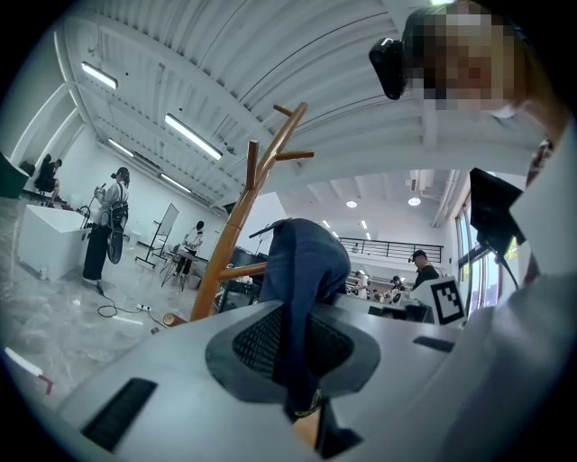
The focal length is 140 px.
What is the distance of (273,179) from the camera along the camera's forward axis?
8.886 feet

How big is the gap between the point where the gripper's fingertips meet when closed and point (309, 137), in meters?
2.130

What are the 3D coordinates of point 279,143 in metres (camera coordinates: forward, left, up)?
(0.300, 0.019, 0.220)

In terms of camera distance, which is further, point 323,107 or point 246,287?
point 246,287

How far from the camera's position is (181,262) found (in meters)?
3.368

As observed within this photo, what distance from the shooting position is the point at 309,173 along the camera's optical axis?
6.910ft

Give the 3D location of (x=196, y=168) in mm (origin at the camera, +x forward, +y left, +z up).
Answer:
(3299, 2619, 1852)

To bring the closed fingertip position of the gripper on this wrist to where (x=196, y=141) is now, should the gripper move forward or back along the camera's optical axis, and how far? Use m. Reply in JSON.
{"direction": "forward", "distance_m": 1.677}

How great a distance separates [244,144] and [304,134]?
1129mm

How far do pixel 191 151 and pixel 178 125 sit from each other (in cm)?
127.1

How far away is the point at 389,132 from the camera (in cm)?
117.9

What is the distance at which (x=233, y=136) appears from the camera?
2009 millimetres

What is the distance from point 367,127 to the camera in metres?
1.256

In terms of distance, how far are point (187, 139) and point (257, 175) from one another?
350.9 cm

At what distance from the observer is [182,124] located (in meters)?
1.507

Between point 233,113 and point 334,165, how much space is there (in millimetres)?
1591

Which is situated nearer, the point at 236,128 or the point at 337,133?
the point at 337,133

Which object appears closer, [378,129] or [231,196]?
[378,129]

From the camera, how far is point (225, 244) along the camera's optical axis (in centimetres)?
22.5

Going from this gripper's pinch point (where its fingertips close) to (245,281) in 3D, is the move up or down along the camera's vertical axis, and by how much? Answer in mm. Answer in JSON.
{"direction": "down", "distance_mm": 673}

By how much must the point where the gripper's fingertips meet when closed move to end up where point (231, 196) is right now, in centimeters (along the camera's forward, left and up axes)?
(395.6, 179.9, 119.8)

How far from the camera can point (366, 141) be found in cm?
142.9

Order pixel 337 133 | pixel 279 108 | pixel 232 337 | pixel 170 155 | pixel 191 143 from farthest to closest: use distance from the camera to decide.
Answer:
pixel 170 155
pixel 191 143
pixel 337 133
pixel 279 108
pixel 232 337

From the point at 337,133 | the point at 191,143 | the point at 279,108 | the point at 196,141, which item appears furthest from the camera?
the point at 191,143

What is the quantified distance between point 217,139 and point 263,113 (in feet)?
3.906

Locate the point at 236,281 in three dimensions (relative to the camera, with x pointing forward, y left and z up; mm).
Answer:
(1718, 689, -674)

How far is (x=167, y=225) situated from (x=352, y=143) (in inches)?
197.31
